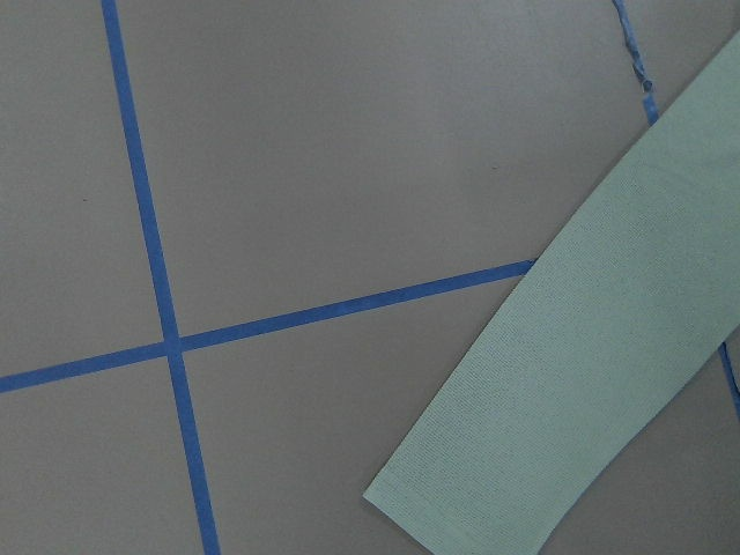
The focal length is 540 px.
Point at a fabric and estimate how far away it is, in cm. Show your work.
Location: (626, 305)
Edges: (541, 258), (687, 379)
Apparent span = √((687 − 541)² + (379 − 258)²) = 190 px
Physical span ≈ 14.6 cm
Distance from the camera = focal length × physical span ÷ apparent span = 540 × 14.6 ÷ 190 = 41.5 cm
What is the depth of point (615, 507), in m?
0.391
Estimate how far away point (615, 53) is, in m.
0.443
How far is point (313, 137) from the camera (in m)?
0.403
